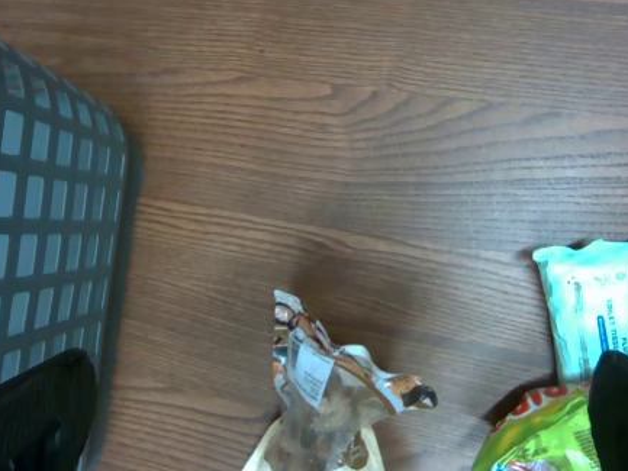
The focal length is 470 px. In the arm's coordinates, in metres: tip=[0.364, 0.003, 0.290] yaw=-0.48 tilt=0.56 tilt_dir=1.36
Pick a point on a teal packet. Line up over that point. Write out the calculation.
Teal packet: at (599, 276)
Going straight down, the gripper lands at: (393, 284)
Gap right in the image ≈ 0.144 m
Gap up in the image ≈ 0.011 m
Image right, in the arm's axes = (cos(yaw), sin(yaw)) = (cos(-0.48), sin(-0.48)) = (0.887, -0.462)
Image up, in the arm's axes = (-sin(yaw), cos(yaw)) = (0.462, 0.887)
Move = gap right · image right + gap up · image up = 0.144 · (0.887, -0.462) + 0.011 · (0.462, 0.887) = (0.133, -0.057) m
Target = tip + move = (0.364, 0.003) + (0.133, -0.057) = (0.497, -0.054) m
Distance to move = √(0.133² + (-0.057)²) = 0.145 m
Already lined up (within 0.02 m)? 0.145 ≥ 0.02, so no
